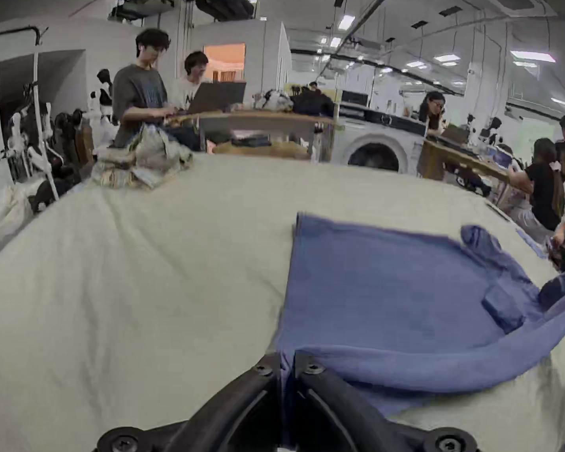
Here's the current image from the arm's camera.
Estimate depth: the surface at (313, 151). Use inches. 59.2
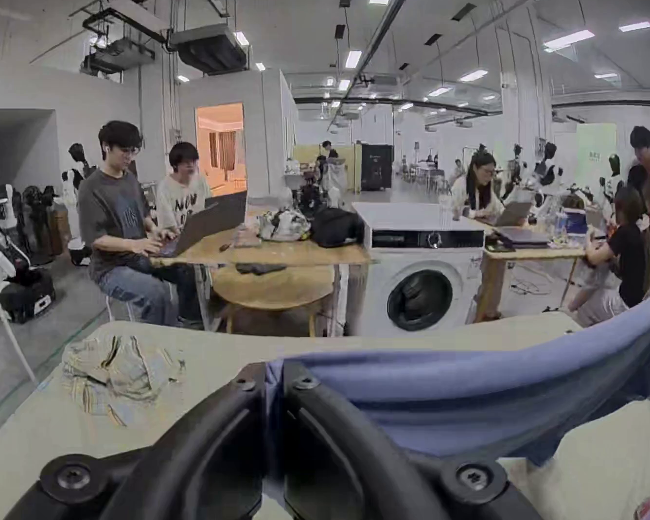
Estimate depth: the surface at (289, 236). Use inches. 50.4
